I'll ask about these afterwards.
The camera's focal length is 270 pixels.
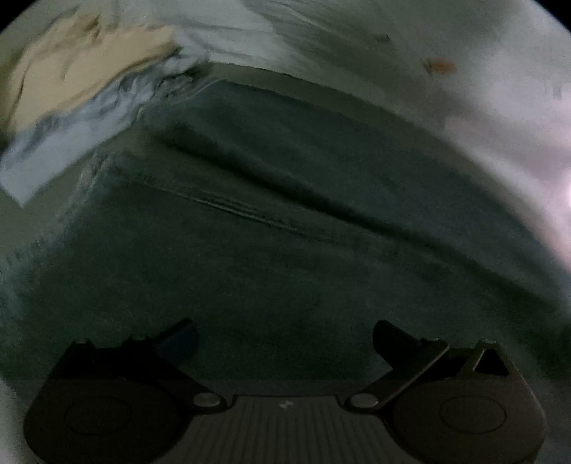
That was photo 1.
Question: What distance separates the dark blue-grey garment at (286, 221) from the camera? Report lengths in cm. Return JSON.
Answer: {"estimate_cm": 20.0}

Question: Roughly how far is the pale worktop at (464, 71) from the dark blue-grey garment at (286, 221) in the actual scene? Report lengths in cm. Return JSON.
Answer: {"estimate_cm": 47.9}

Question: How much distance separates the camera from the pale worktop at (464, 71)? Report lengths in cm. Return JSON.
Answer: {"estimate_cm": 32.0}

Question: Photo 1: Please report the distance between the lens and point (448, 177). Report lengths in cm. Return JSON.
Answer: {"estimate_cm": 32.0}

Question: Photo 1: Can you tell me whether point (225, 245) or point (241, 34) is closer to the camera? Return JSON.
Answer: {"estimate": "point (225, 245)"}

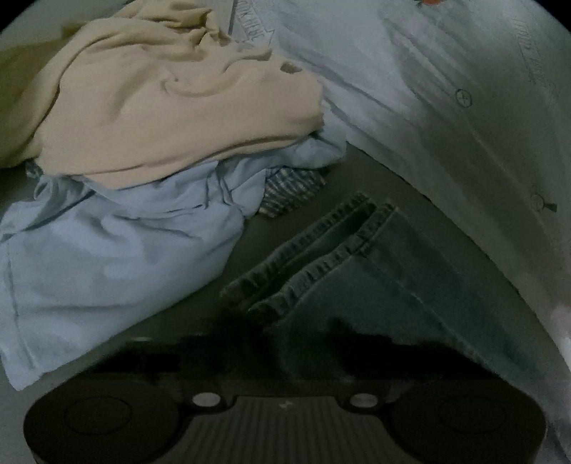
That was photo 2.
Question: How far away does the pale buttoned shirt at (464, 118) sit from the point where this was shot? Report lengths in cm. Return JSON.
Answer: {"estimate_cm": 29.3}

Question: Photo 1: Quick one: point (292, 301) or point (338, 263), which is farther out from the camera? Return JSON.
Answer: {"estimate": "point (338, 263)"}

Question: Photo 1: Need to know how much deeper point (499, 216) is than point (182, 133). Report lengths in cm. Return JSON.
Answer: {"estimate_cm": 4.2}

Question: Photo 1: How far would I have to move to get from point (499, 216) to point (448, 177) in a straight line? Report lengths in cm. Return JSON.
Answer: {"estimate_cm": 10.3}

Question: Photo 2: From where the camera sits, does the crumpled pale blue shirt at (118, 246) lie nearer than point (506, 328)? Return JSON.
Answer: {"estimate": true}

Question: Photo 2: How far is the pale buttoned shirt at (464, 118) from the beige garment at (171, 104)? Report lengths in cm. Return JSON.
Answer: {"estimate_cm": 38.9}

